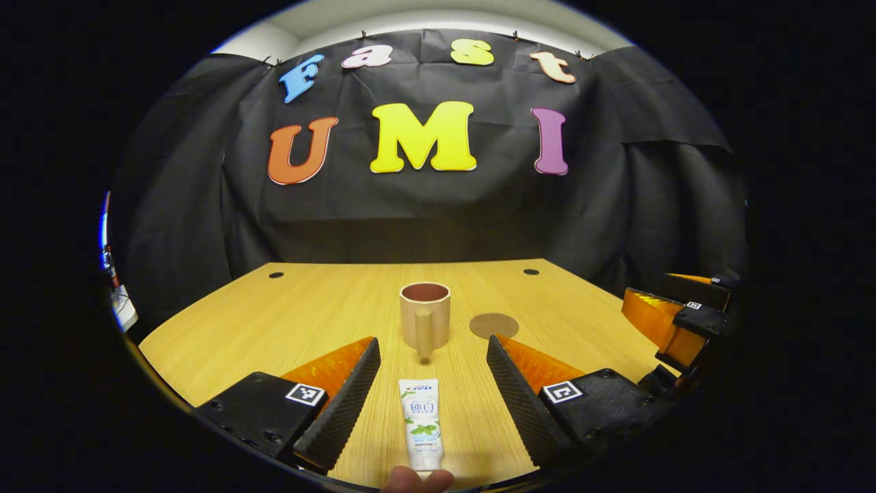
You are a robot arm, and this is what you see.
Looking at the coaster at (488, 324) and the cup at (421, 329), the one further back is the coaster.
The cup at (421, 329) is approximately 66 mm in width.
